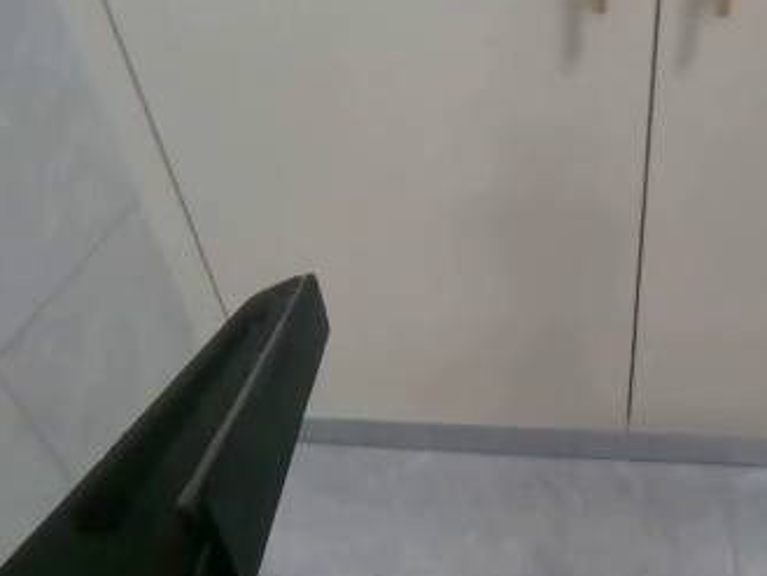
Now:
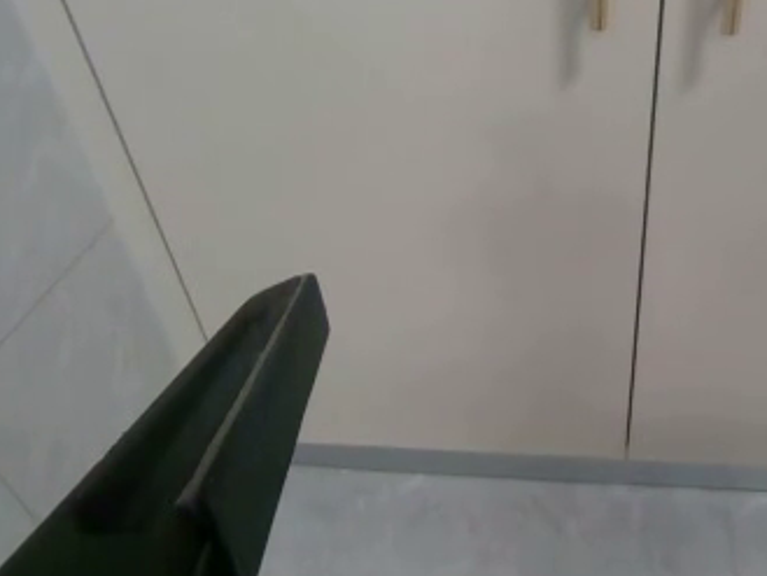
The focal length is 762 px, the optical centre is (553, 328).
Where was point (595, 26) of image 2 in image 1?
[597, 10]
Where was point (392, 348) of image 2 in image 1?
[404, 323]
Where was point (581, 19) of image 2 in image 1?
[583, 7]
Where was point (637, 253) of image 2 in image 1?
[637, 229]
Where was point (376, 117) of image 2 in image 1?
[390, 99]
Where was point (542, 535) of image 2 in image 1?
[546, 508]
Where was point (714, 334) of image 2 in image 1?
[711, 308]
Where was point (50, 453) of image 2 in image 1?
[82, 418]
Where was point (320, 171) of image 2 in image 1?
[337, 151]
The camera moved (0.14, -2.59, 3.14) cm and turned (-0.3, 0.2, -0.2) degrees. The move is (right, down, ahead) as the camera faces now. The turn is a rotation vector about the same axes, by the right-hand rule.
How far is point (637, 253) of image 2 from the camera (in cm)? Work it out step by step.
Match in image 1: (637, 229)
Lens distortion: small
Corrected for the turn = (637, 229) rotated by (0.3, -0.2, 0.2) degrees = (635, 225)
Parallax in y = 225 - 253 = -28 px
Pixels from centre = 225 - 328 = -103 px
Depth = (focal length * move down - pixels from centre * move ahead) / parallax = (762 * (-2.59) - (-103) * 3.14) / (-28) = (-1973.58 - (-323.42)) / (-28) = -1650.16 / (-28) = 58.9 cm
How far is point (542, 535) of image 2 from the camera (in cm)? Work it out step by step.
Match in image 1: (546, 508)
Lens distortion: small
Corrected for the turn = (546, 508) rotated by (0.3, -0.2, 0.2) degrees = (543, 504)
Parallax in y = 504 - 535 = -31 px
Pixels from centre = 504 - 328 = 176 px
Depth = (focal length * move down - pixels from centre * move ahead) / parallax = (762 * (-2.59) - 176 * 3.14) / (-31) = (-1973.58 - 552.64) / (-31) = -2526.22 / (-31) = 81.5 cm
